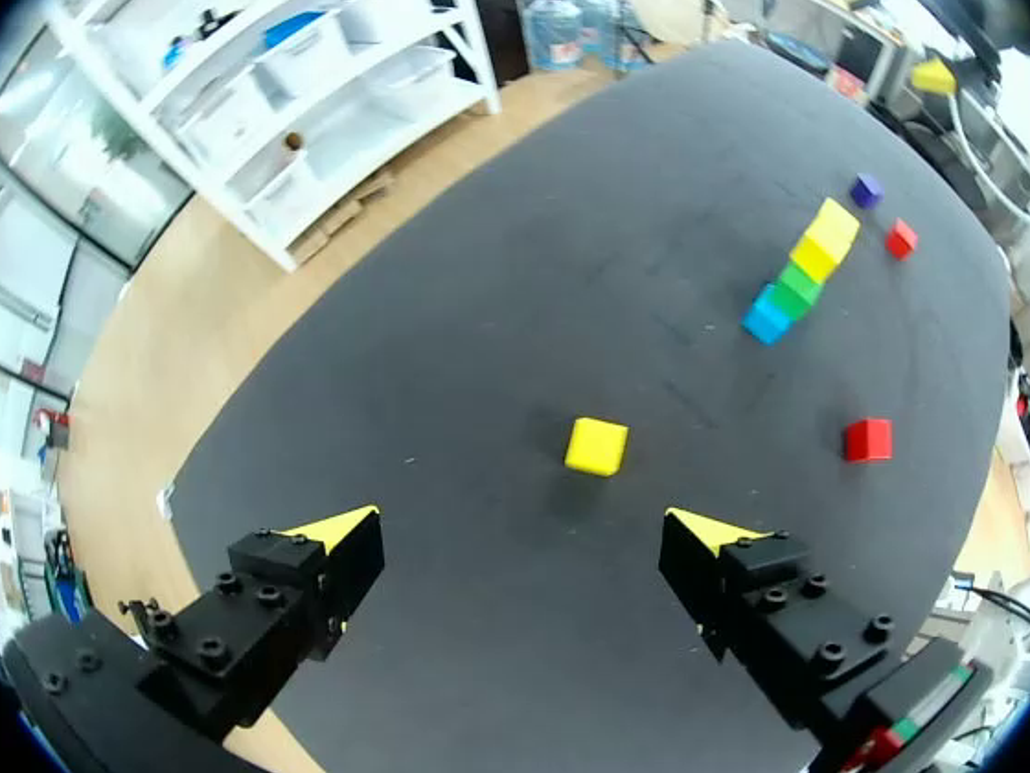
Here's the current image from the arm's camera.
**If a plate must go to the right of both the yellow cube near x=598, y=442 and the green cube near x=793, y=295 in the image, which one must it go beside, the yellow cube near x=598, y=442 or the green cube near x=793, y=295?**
the green cube

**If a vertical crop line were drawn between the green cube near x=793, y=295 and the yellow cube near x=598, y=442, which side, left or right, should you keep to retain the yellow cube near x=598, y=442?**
left

